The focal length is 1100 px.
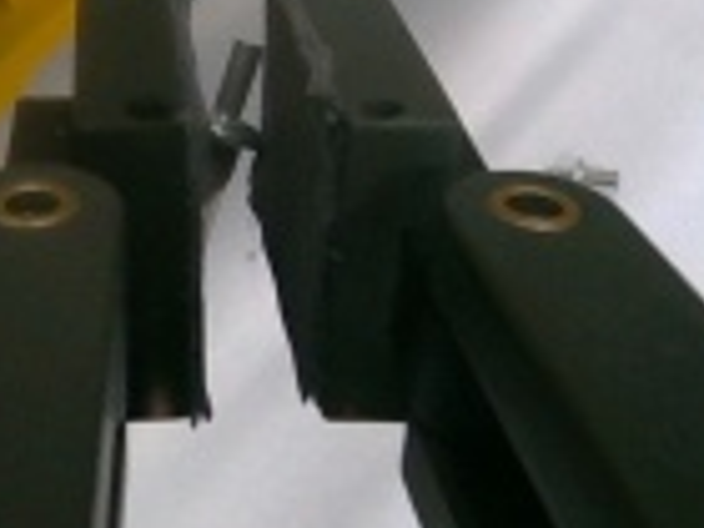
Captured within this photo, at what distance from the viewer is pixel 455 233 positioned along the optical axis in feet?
0.27

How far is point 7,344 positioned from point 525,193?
4.2 cm

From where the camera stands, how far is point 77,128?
0.09 meters

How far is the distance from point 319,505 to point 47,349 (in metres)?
0.20

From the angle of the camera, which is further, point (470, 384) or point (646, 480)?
point (470, 384)

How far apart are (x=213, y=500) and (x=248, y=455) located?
1.3 centimetres

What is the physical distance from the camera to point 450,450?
0.09m

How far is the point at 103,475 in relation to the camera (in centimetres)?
6.1

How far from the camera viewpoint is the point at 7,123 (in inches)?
10.71

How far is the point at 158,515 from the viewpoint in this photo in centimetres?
25.4

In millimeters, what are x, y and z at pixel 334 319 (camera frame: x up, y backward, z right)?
(-5, -96, -2)

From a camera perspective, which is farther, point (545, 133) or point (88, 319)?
point (545, 133)

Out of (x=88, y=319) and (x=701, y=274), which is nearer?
(x=88, y=319)

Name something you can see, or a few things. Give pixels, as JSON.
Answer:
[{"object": "small metal screw", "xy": [233, 93]}]

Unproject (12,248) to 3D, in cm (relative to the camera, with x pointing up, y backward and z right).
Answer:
(0.1, -7.5, -2.4)

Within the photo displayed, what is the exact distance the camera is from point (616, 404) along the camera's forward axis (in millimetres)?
68

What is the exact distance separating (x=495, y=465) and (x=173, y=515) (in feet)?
0.61

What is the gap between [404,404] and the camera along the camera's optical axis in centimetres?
9.8
